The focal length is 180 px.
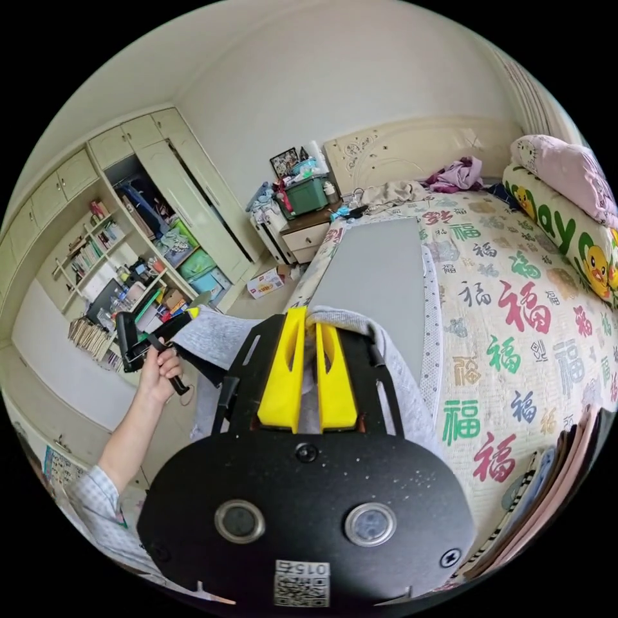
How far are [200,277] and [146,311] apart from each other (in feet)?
2.871

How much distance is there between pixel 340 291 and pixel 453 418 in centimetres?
65.0

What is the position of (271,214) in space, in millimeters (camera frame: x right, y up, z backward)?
(-440, 1126, -1852)

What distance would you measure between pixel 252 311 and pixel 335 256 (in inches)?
56.04

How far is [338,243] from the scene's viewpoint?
3.874ft

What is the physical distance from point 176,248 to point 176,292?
546 millimetres

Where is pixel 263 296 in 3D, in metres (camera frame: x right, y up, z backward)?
(-0.604, 0.236, -2.266)

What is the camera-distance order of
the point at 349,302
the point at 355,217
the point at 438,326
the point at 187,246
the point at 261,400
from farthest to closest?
1. the point at 187,246
2. the point at 355,217
3. the point at 349,302
4. the point at 438,326
5. the point at 261,400

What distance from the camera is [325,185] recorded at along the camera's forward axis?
1631mm

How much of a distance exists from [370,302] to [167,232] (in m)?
2.497

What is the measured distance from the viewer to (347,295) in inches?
30.60

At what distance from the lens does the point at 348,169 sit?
5.040 feet

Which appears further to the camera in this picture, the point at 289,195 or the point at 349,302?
the point at 289,195

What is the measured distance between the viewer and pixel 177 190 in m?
1.633

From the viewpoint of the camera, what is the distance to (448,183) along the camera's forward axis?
1.029 meters

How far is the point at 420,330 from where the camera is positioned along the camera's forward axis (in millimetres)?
519

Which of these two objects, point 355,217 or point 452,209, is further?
point 355,217

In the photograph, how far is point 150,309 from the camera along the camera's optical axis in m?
1.835

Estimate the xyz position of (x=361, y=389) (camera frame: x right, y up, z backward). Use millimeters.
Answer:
(21, -30, -69)

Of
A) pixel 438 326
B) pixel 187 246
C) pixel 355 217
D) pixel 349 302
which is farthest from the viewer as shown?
pixel 187 246

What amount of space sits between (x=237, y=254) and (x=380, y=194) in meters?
2.120

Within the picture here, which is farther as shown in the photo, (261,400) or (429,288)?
(429,288)

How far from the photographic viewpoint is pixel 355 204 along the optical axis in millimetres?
1408
